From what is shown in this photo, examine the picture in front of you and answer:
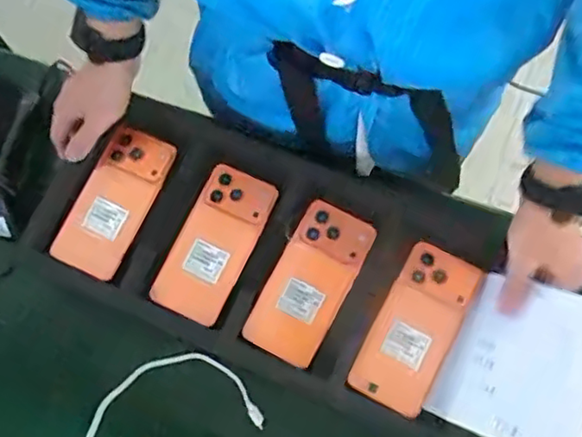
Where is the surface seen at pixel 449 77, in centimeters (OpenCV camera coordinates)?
(13.4, -11.9, 53.0)

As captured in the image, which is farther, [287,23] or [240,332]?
[240,332]

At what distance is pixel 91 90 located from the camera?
24.89 inches

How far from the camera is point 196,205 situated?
2.179ft

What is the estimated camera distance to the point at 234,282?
2.109ft

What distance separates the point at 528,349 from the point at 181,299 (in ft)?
1.113

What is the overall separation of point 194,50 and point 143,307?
283 mm

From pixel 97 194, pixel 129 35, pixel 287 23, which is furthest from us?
pixel 97 194

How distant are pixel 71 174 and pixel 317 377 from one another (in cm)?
34.8

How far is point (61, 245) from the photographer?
2.144 feet

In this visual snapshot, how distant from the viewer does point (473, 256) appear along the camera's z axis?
0.637 meters

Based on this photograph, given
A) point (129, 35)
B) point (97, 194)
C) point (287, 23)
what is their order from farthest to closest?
point (97, 194), point (129, 35), point (287, 23)

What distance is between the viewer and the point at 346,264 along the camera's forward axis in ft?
2.105

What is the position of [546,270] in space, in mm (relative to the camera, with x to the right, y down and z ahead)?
(229, 47, 566)

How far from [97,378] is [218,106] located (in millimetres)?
316

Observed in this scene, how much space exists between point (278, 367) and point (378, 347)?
0.101m

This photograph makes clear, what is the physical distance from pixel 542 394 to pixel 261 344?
26.3 cm

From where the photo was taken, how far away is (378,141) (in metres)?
0.631

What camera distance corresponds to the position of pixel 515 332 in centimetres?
59.0

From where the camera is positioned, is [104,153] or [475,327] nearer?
[475,327]

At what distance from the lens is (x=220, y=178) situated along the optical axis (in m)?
0.665

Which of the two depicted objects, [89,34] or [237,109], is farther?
[237,109]

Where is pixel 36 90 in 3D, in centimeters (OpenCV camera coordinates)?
(-31.7, -16.0, 76.9)
